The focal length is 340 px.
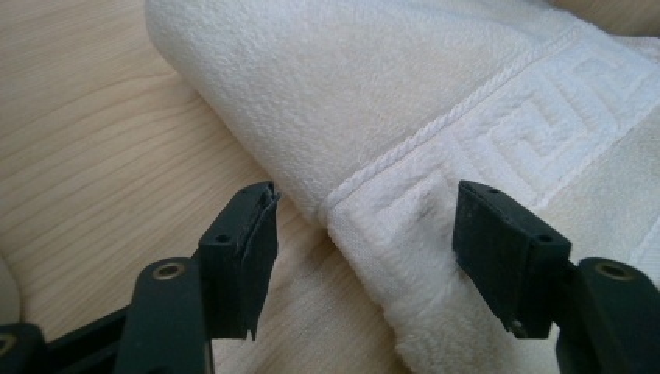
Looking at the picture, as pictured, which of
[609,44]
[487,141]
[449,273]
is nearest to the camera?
[449,273]

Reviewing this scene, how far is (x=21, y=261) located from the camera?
0.409 ft

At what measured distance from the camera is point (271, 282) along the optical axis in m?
0.127

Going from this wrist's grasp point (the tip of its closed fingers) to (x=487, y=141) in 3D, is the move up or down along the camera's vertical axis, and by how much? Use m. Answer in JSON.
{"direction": "up", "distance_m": 0.023}

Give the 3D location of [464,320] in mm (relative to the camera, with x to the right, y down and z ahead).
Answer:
(35, 34, 87)

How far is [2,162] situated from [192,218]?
88 millimetres

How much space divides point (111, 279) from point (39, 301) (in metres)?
0.023

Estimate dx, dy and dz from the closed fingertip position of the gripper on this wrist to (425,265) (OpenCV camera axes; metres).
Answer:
(0.016, 0.014, -0.023)

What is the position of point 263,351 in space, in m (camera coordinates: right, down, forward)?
(-0.023, 0.056, 0.115)

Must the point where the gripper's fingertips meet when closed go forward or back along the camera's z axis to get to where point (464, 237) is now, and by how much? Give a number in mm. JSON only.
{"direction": "back", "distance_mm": 23}

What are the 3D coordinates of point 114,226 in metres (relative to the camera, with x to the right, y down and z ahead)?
(-0.086, 0.016, 0.134)

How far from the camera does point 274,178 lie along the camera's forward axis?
101mm

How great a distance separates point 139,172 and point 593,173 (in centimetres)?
18.2

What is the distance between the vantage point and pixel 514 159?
11.4 cm

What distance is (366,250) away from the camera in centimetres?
8.9

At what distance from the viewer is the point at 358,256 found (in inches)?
3.52

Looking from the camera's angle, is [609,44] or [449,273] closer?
[449,273]

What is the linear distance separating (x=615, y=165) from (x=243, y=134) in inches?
5.41

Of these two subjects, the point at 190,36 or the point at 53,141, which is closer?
the point at 190,36

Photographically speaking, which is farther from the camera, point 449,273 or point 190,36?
point 190,36

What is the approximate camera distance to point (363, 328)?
0.396ft

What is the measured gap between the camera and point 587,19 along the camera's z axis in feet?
0.752

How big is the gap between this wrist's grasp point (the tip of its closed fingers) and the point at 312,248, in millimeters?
32

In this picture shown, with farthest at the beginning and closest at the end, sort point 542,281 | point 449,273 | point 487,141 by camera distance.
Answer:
point 487,141
point 449,273
point 542,281

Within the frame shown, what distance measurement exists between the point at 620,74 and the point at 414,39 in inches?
3.43

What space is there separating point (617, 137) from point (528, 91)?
37mm

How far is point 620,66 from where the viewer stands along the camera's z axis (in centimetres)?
13.7
